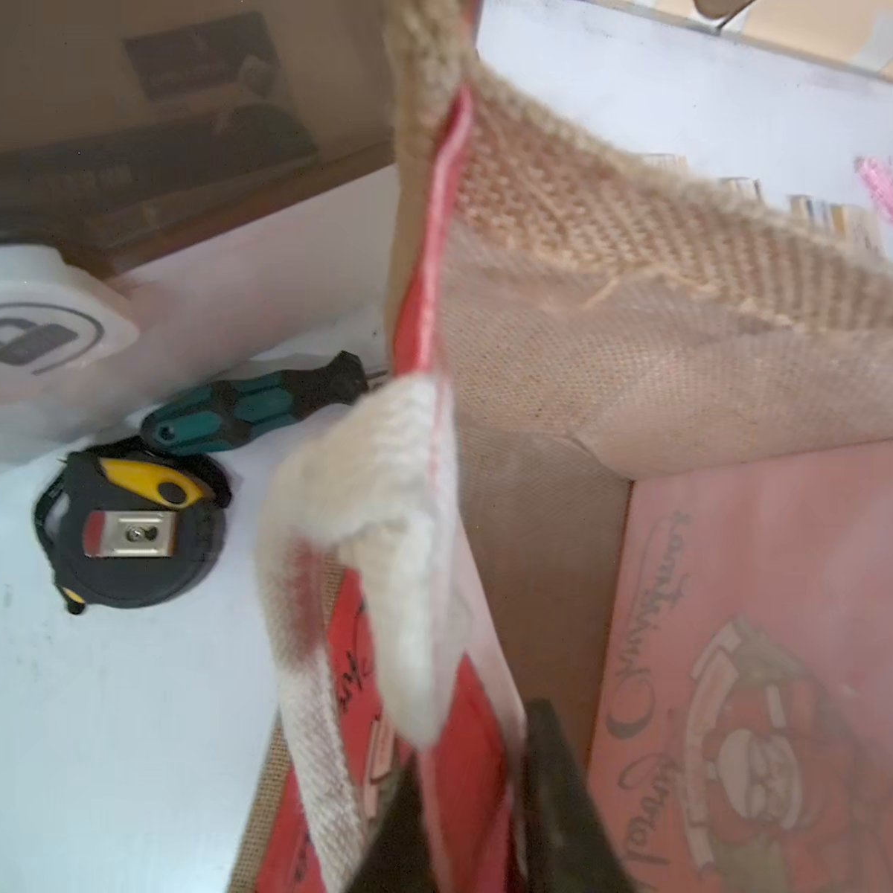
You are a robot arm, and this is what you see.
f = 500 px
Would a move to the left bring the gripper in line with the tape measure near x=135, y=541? Yep
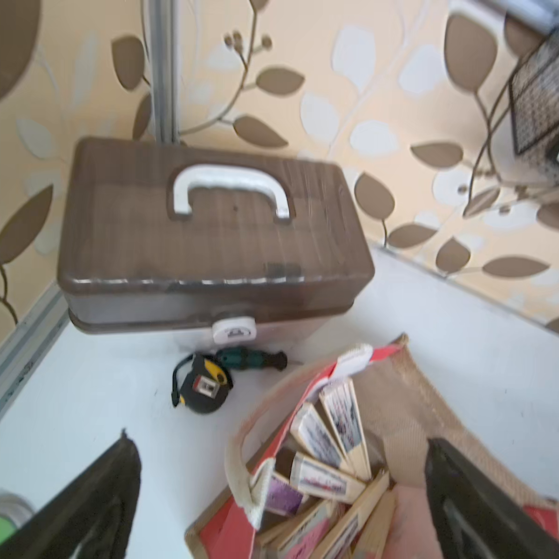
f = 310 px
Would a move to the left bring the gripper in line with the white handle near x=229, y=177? Yep
